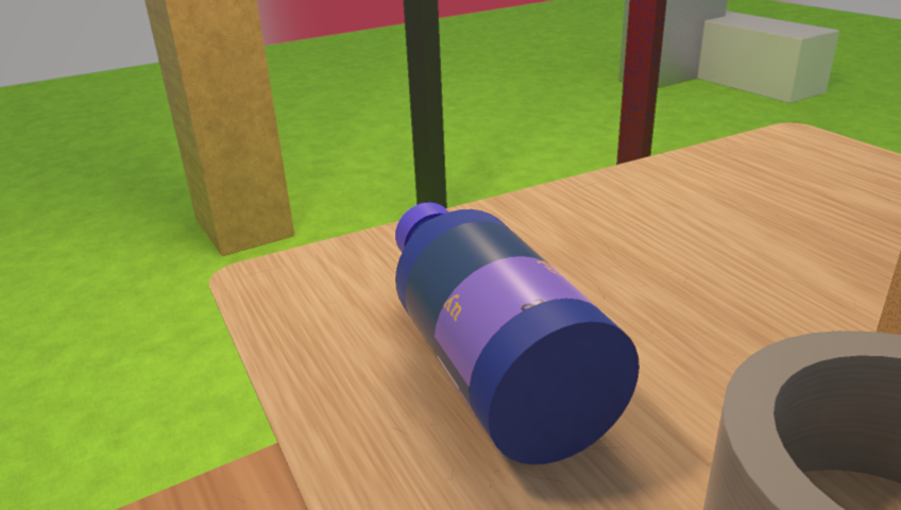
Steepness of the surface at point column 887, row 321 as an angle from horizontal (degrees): 90
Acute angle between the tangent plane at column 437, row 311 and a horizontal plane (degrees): 66
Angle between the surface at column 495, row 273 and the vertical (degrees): 77
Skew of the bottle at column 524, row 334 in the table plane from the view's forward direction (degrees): 21
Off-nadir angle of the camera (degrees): 61
